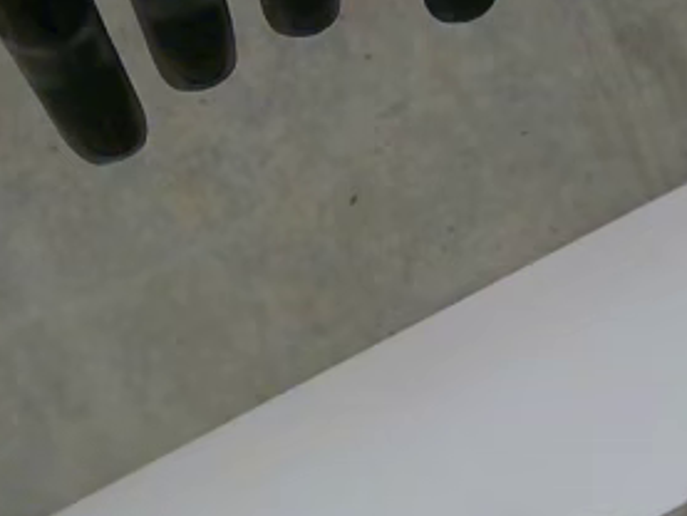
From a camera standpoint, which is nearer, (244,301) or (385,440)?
(385,440)

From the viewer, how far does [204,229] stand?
70.3cm

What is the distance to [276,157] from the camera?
0.70 metres

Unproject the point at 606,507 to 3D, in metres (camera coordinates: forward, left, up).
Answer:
(0.358, -0.101, -0.095)

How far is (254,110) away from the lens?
2.272 feet

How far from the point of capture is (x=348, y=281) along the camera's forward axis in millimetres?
714

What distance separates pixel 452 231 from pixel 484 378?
0.585 ft

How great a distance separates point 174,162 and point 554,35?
27.6 centimetres

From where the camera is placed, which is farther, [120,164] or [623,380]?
[120,164]

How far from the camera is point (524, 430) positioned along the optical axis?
1.518 ft

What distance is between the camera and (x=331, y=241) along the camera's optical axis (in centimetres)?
70.9

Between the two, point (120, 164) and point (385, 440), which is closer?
point (385, 440)

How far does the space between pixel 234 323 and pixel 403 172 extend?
0.528 ft

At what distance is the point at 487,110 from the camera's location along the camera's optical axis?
0.70 metres

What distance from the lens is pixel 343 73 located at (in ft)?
2.27

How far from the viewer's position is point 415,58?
2.270 feet

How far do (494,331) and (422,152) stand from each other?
150mm

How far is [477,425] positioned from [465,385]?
0.06m

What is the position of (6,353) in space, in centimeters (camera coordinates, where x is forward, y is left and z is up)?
(70.9, 22.9, -6.8)

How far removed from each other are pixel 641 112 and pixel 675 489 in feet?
1.38

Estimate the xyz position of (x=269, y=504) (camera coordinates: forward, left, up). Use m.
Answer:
(0.534, 0.041, -0.135)
